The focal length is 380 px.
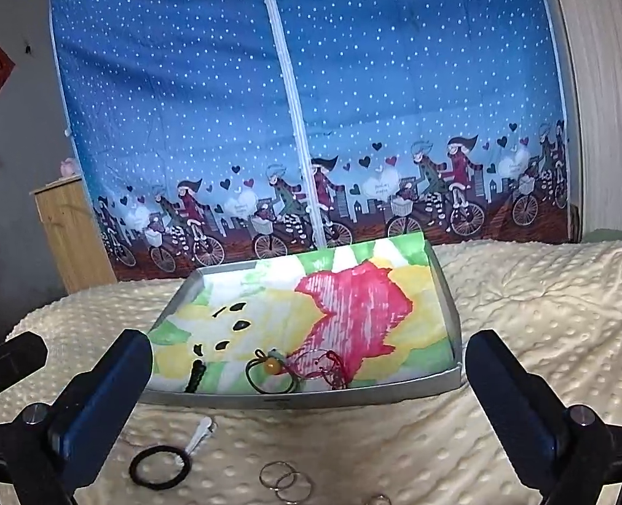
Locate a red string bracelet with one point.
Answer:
(327, 365)

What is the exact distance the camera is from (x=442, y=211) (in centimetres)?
93.2

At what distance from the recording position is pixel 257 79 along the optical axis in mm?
899

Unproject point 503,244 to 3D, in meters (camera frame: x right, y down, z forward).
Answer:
(0.270, -0.007, 0.484)

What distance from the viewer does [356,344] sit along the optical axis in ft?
1.287

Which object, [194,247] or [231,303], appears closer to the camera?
[231,303]

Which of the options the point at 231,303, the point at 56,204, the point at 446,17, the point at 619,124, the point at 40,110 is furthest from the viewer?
the point at 40,110

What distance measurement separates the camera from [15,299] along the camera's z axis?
1.802 metres

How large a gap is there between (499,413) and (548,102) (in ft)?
3.439

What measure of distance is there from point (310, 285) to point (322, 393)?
218mm

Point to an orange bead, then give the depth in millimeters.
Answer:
(269, 369), 383 millimeters

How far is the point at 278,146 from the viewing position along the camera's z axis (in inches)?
37.28

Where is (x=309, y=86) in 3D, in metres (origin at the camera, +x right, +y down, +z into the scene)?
(-0.003, -0.416, 0.886)

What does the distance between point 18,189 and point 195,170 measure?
1.757 metres

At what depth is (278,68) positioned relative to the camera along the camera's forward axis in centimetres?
88.1

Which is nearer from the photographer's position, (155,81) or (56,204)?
(155,81)

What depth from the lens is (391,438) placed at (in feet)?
0.918

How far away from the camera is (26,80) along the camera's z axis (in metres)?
1.842

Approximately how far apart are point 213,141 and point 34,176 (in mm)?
1852
